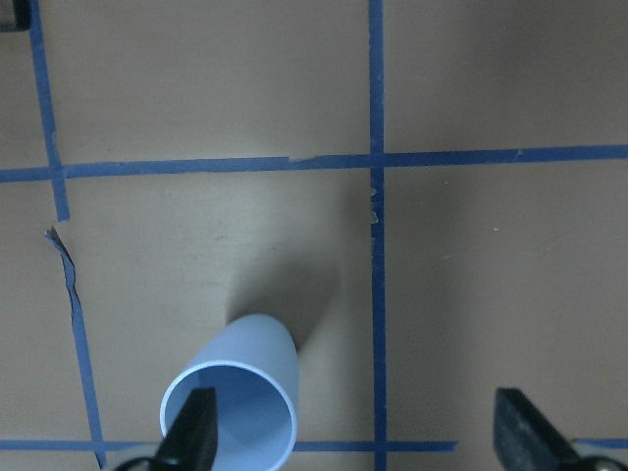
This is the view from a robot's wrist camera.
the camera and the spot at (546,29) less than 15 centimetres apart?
No.
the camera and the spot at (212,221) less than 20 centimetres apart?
No.
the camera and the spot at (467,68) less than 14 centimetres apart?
No.
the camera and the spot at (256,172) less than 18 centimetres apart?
No.
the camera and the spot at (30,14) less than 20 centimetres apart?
No.
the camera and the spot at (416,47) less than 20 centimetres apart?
No.
